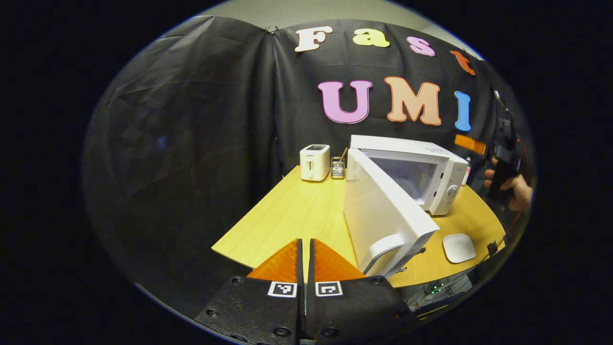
(1) Tell which is farther away: the point at <312, 176> or the point at <261, 238>.
Solution: the point at <312, 176>
(2) How far is the point at <312, 176> from the point at <218, 153> (inches)?
Solution: approx. 16.9 inches
(3) Tell me how far into the scene the point at <266, 78> sits, measured from the camera. In inches, please.
Solution: approx. 27.1 inches
(4) distance from camera to the point at <290, 246> (inches)?
Solution: approx. 4.7 inches
(5) For my depth test, please say which of the point at <288, 254> and the point at <237, 233> is the farther object.
Solution: the point at <237, 233>
(6) How far does the point at <218, 153> lie from the point of view of this shot (inches)?
Solution: approx. 22.0 inches
(7) Give me the direct distance from the point at <237, 233> to the point at <266, 78>. In inches, please.
Solution: approx. 34.5 inches
